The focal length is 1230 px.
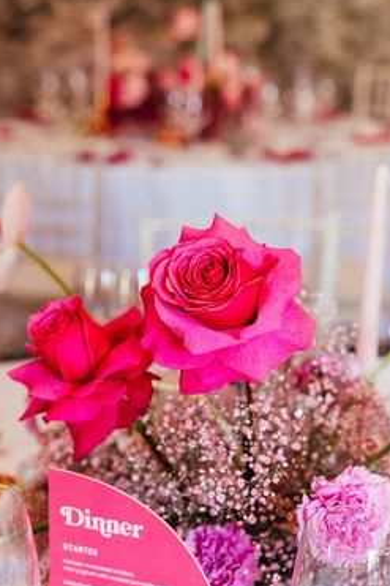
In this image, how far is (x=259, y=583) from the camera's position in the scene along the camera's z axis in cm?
108

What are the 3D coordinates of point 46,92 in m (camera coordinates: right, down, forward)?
(-0.58, -0.79, 4.90)

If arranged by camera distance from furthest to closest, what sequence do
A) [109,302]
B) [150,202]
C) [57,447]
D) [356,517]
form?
[150,202] > [109,302] > [57,447] > [356,517]

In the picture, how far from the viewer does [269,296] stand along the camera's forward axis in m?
0.98

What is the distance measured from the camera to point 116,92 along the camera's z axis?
14.2 feet

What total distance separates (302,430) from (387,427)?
118 millimetres

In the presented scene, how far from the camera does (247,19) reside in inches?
250

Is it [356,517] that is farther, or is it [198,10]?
[198,10]

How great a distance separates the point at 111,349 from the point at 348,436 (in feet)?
0.81

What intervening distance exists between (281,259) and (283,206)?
2.94m

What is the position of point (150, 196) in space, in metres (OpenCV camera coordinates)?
(-0.14, -0.30, 3.88)

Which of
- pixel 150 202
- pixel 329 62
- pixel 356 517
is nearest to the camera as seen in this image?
pixel 356 517

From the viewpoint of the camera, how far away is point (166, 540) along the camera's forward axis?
3.22 ft

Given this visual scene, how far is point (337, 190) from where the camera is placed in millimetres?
4030

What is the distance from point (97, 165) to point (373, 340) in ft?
8.71

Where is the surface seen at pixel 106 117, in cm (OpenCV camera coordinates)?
(-31, -62, 439)

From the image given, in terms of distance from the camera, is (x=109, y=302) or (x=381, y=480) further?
(x=109, y=302)

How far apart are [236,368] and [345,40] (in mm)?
5470

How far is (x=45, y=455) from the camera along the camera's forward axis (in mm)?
1233

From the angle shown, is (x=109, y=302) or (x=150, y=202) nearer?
(x=109, y=302)

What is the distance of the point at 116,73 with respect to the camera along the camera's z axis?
502 centimetres

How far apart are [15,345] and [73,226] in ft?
1.39

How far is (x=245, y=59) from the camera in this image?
6.41m
